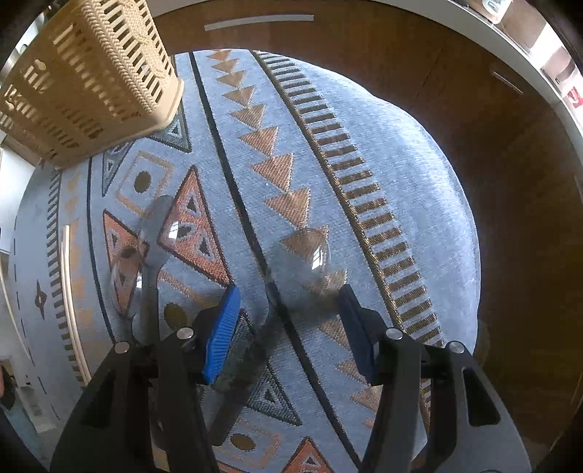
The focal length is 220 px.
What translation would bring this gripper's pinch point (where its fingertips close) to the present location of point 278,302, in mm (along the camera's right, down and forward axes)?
(-8, 1, -5)

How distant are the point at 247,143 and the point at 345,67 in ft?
0.900

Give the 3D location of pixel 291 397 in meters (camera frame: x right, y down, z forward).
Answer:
(0.001, 0.098, 0.112)

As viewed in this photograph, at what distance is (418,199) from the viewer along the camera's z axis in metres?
0.139

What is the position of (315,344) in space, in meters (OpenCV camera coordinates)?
(0.014, 0.062, 0.120)

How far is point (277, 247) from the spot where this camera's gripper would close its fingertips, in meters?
0.031

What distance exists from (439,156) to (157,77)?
0.244 m

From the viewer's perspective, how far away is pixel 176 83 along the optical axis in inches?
5.86

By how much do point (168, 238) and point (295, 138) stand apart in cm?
11.0

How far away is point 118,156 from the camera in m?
0.145

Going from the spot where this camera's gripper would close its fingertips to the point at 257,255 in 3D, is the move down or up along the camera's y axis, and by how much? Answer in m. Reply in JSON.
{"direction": "up", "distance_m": 0.026}

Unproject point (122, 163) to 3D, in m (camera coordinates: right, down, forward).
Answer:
(-0.142, -0.062, 0.144)

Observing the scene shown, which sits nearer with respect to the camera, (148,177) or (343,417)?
(343,417)

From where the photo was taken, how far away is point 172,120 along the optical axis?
15.1 cm

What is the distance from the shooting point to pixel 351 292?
110 millimetres

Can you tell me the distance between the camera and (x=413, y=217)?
13.6 centimetres

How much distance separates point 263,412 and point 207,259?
0.105 m

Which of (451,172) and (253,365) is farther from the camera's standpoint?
(451,172)

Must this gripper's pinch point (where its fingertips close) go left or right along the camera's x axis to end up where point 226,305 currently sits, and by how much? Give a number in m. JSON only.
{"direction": "left", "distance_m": 0.031}

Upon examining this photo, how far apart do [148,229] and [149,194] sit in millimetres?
27

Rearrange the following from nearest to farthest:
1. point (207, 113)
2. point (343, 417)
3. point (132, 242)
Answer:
point (343, 417) → point (132, 242) → point (207, 113)

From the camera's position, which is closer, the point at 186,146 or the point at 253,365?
the point at 253,365

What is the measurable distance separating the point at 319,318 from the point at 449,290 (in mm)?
96

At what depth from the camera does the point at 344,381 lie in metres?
0.114

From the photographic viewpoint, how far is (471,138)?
351mm

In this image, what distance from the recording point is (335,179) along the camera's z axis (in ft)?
0.460

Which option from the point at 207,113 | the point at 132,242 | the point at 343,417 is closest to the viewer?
the point at 343,417
